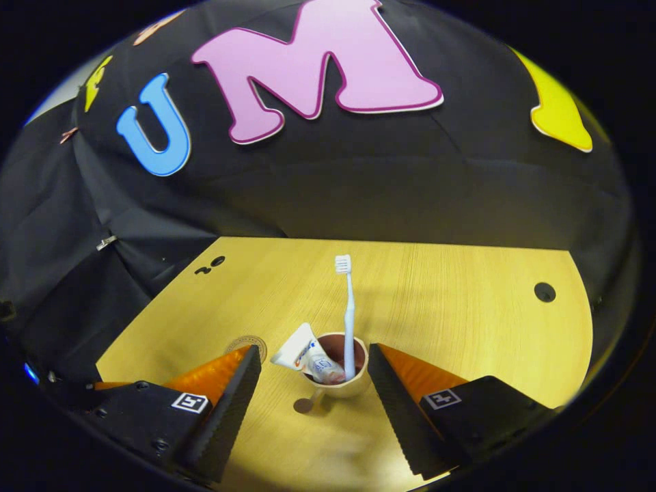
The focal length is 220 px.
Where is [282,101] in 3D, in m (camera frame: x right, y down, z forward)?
(-0.065, -0.262, 0.272)

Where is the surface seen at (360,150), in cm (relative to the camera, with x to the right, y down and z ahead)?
(5.5, -17.4, 32.1)

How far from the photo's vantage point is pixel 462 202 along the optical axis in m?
0.333

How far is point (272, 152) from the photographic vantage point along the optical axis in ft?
1.197

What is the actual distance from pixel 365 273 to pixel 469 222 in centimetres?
24.2

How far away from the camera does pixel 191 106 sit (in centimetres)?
29.3

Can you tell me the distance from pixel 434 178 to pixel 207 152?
458mm

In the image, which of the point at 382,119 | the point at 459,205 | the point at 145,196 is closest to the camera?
the point at 382,119

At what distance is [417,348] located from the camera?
26.5cm

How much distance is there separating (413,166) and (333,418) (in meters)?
0.433

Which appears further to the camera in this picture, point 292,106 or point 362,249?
point 362,249

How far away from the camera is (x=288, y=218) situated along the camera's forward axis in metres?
0.536

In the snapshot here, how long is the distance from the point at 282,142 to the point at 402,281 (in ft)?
1.171

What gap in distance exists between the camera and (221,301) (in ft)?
1.561

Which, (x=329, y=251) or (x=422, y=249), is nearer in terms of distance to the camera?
(x=422, y=249)

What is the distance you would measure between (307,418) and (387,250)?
0.398m

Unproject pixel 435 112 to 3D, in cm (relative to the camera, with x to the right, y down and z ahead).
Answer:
(15.7, -21.3, 22.7)

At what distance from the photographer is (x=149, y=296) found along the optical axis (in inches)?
31.43

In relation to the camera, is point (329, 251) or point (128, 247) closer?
point (329, 251)

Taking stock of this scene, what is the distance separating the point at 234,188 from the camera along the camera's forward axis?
0.481m

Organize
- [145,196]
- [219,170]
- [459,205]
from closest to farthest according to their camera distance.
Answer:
[459,205] < [219,170] < [145,196]

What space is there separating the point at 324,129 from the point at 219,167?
0.881 feet

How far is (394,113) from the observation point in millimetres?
251
